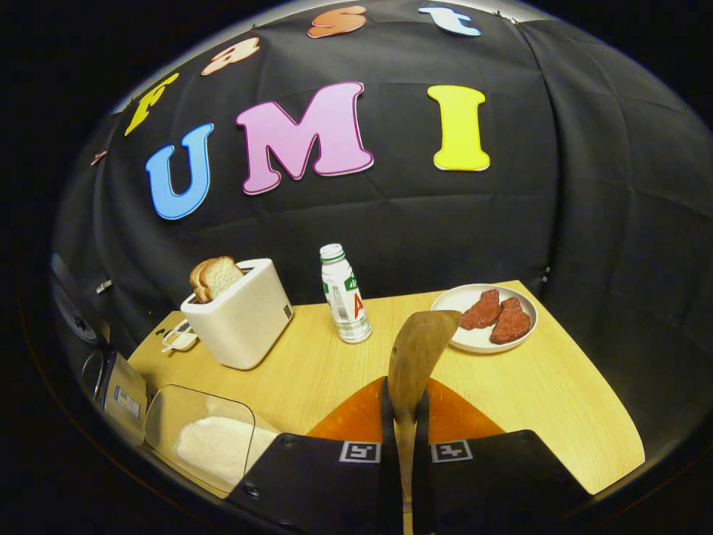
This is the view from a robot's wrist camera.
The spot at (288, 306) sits 555 mm from the camera.
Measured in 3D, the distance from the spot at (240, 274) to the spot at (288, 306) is 154 mm.
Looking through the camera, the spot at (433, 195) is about 576 mm away.
